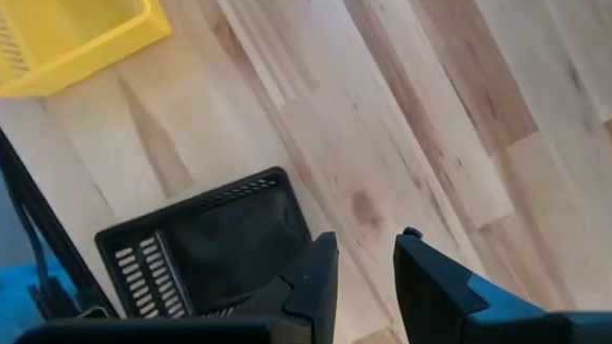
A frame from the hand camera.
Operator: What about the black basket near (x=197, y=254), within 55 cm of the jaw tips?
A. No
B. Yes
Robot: B. Yes
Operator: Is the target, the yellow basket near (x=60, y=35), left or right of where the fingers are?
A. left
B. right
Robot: A. left
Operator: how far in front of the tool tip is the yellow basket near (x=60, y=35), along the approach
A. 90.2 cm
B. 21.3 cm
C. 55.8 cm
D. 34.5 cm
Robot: B. 21.3 cm
